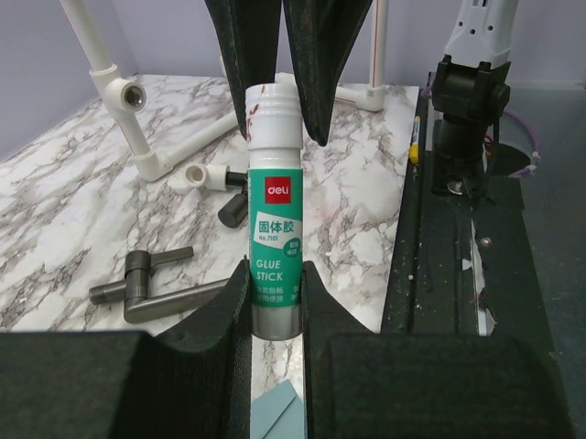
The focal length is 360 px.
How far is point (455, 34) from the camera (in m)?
0.42
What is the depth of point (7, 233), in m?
0.50
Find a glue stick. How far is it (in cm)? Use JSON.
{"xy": [273, 109], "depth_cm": 11.7}
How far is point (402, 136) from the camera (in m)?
0.60
